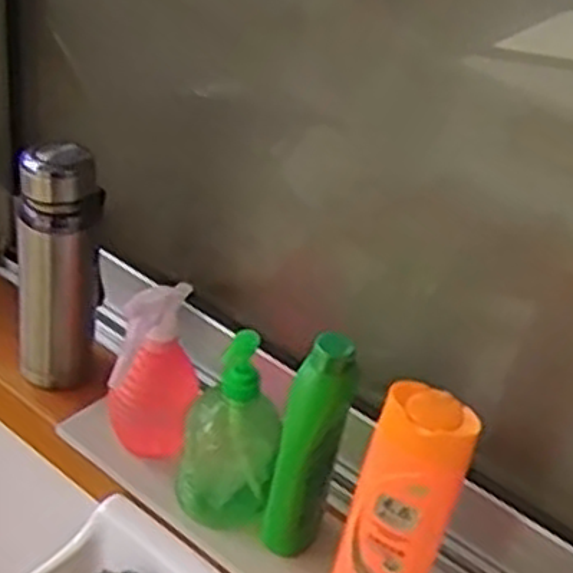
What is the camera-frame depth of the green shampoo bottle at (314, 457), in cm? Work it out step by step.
Edge pixels: (338, 332), (278, 555)
Actual size across the line of sight ~ 17.9 cm
Size in pixels = sqrt((338 - 278)**2 + (555 - 332)**2) = 231 px
Focal length ~ 980 px
Distance from the camera = focal length * actual size / size in pixels = 980 * 17.9 / 231 = 75.9 cm
